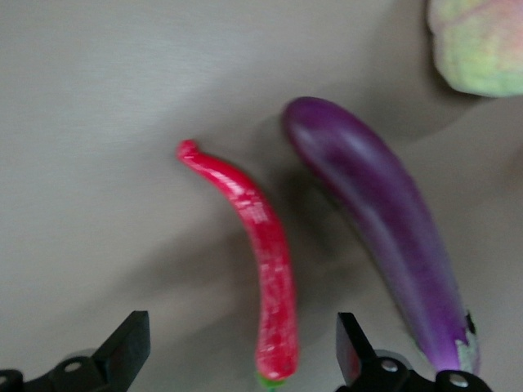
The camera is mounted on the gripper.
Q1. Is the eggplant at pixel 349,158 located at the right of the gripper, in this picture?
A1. Yes.

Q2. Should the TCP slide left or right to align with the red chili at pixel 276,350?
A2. Right.

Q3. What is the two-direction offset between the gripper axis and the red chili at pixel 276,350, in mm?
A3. Right by 18mm, down by 31mm.

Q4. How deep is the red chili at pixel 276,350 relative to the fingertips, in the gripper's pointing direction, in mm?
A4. 23mm.

